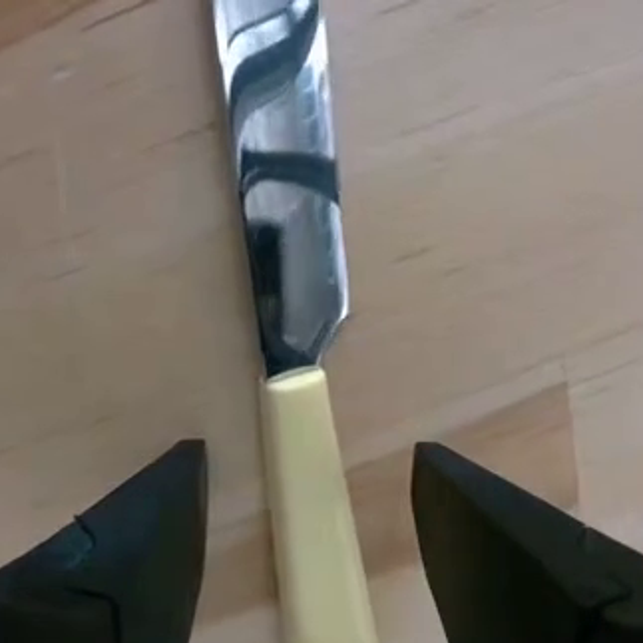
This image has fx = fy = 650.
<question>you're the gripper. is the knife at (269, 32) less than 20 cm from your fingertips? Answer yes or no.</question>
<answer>Yes.</answer>
